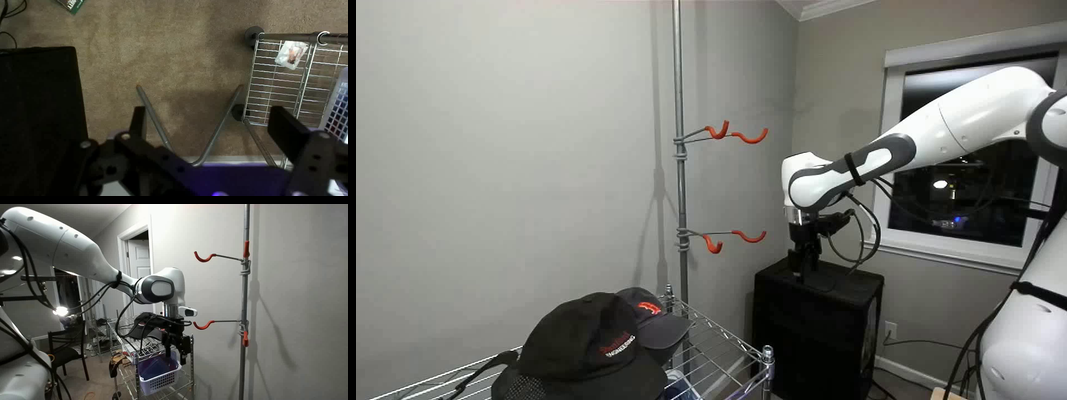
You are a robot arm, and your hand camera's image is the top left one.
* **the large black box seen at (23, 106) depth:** 790 mm
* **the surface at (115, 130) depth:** 1289 mm
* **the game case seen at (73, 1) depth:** 1070 mm
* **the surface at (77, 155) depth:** 98 mm
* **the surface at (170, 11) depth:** 1106 mm
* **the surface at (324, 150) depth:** 101 mm
